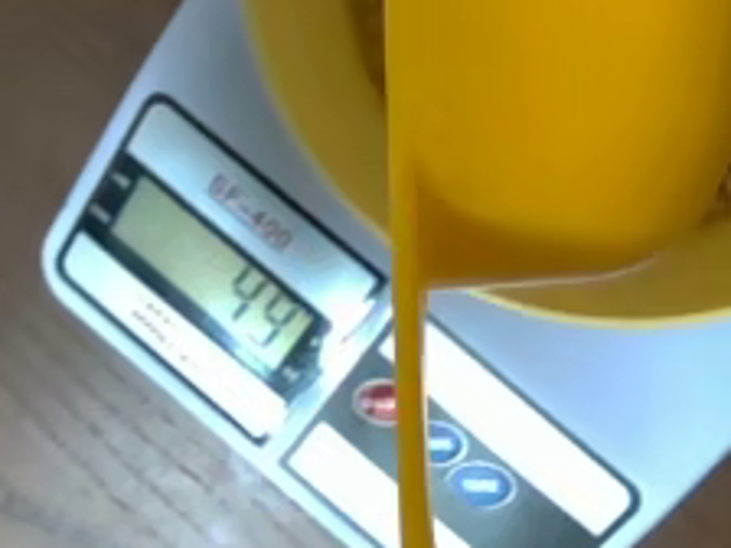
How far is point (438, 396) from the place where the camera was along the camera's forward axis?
0.771ft

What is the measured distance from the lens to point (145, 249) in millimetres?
252

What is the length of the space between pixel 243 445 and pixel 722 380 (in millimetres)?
113

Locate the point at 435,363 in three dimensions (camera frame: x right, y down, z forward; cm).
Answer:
(1.6, 2.0, 23.4)

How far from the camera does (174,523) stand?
283 millimetres

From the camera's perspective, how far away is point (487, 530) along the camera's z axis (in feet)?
0.783

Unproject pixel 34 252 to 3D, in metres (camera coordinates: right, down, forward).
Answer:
(-0.086, -0.005, 0.281)

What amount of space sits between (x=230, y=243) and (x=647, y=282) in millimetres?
108

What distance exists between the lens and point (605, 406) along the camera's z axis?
0.223m

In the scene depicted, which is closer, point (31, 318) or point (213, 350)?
point (213, 350)

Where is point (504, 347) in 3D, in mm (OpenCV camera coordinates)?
(30, 16, 227)

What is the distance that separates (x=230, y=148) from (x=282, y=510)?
9.6cm

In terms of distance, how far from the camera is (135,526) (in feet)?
0.938

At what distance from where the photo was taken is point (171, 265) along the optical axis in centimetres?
25.1

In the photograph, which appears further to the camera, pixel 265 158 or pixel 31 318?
pixel 31 318

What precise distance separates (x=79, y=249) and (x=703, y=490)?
15.8 cm

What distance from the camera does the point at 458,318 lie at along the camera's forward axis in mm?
230

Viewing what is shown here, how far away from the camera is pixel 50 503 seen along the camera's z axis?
0.959 ft

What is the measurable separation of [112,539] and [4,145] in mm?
109

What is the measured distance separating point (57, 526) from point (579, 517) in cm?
14.8
